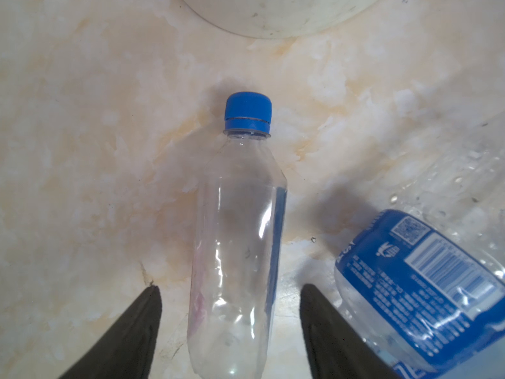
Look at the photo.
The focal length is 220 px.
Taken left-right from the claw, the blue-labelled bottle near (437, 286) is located 9.2 centimeters right.
